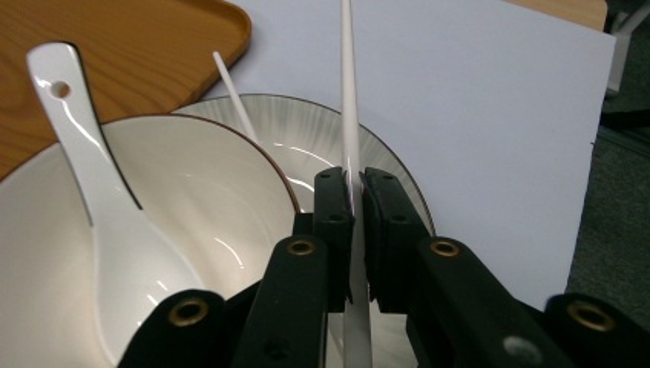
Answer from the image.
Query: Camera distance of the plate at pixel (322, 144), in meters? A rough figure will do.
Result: It's about 0.19 meters away.
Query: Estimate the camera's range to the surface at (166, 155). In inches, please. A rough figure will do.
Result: About 5 inches from the camera.
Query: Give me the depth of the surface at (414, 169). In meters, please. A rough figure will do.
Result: Looks like 0.21 meters.
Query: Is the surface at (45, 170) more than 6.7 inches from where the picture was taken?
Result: No.
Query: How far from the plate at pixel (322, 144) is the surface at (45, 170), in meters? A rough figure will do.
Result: About 0.12 meters, straight-line.
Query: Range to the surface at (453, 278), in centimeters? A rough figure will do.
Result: Roughly 6 centimeters from the viewpoint.
